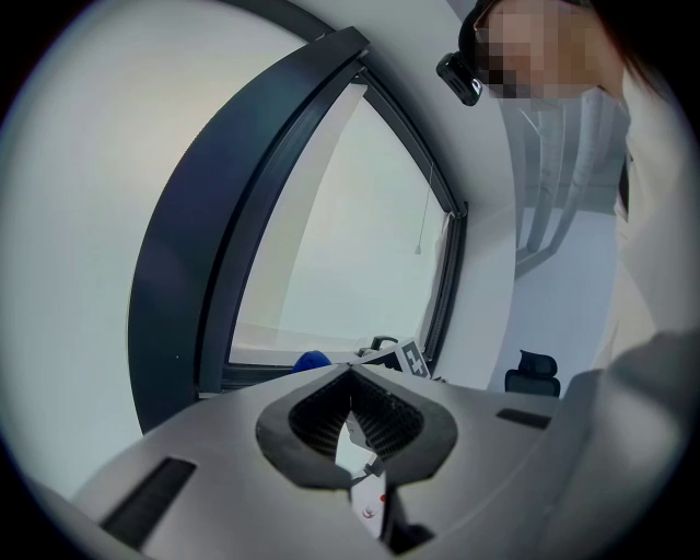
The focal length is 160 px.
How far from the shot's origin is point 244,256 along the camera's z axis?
0.18 meters

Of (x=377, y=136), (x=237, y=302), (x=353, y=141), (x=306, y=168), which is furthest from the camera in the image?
(x=377, y=136)

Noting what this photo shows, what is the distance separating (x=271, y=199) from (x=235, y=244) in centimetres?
7.5

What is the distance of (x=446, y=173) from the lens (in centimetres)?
55.7

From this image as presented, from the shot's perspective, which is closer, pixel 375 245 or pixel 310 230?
pixel 310 230

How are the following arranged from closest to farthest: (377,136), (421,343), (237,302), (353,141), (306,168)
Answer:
(237,302) → (306,168) → (353,141) → (377,136) → (421,343)

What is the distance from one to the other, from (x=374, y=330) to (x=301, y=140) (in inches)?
19.75

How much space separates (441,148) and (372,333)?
2.600ft

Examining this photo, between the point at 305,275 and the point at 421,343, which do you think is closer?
the point at 305,275

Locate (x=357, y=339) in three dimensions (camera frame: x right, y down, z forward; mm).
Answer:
(24, 168, 458)

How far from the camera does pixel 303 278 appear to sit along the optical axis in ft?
1.08

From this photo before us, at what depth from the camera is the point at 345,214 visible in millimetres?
375

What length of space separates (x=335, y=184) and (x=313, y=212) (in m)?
0.09

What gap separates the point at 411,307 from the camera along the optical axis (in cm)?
64.1

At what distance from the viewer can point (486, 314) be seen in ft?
1.98

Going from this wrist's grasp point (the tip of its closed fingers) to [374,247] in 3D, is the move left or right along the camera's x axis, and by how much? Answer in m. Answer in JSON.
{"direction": "right", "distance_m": 0.064}

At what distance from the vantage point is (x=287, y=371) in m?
0.26

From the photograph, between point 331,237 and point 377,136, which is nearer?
point 331,237

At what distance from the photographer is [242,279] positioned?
18.4 centimetres

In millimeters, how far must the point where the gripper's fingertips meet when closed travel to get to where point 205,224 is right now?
187

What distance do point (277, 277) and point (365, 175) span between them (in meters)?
0.35

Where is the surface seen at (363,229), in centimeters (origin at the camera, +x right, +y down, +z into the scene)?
(3.9, -13.6, 41.8)

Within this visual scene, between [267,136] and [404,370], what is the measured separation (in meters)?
0.32

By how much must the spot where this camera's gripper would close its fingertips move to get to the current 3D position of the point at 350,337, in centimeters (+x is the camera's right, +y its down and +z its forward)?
(-0.3, 10.1, 32.9)

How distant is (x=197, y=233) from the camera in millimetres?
125

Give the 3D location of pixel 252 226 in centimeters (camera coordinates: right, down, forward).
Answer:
(-12.0, -6.8, 18.4)

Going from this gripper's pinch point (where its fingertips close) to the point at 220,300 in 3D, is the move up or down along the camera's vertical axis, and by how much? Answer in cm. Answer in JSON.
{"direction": "up", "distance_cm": 3.1}
